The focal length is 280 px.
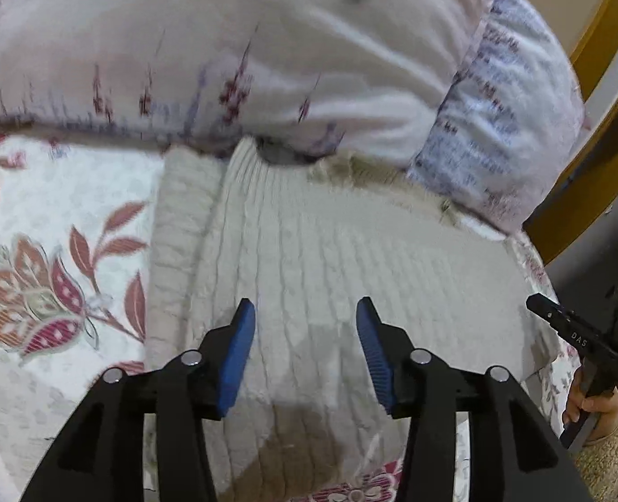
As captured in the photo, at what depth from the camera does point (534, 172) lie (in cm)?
34.6

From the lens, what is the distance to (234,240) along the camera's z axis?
0.489ft

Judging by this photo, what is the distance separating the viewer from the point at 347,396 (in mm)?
122

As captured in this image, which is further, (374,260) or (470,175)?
(470,175)

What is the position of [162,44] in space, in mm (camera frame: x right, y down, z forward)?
(-93, -129, 119)

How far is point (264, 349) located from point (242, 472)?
59 mm

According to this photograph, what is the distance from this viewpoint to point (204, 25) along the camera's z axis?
0.119m

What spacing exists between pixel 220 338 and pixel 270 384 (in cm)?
3.9

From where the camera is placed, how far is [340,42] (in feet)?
0.511

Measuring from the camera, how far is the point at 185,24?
0.373 feet

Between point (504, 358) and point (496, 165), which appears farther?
point (496, 165)

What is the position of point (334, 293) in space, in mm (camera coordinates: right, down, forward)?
(15, 25, 161)

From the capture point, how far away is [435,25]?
6.67 inches

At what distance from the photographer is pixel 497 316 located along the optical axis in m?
0.230

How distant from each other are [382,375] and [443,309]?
5.69 inches

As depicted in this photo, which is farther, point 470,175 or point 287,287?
point 470,175

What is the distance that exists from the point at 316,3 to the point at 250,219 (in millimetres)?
154
